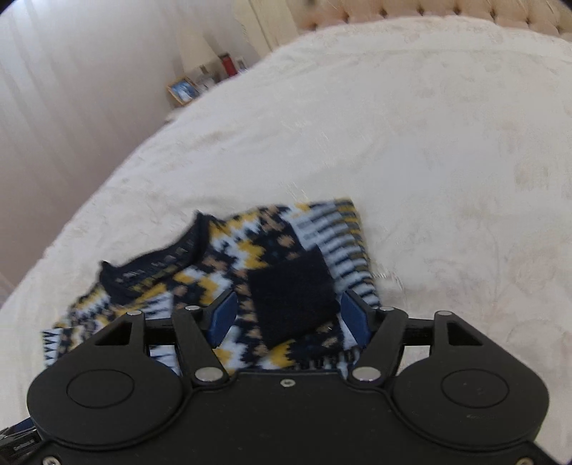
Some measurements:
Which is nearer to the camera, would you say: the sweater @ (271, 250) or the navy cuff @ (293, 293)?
It's the navy cuff.
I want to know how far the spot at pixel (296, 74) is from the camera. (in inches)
It's roughly 24.4 in from the lens.
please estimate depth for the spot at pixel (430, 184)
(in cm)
I'd say 23.4 cm.
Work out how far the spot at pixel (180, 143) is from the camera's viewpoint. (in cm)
Approximately 55.5 cm.
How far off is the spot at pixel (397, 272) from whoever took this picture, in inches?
It's 7.3 in away.
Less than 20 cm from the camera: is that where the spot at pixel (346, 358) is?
yes
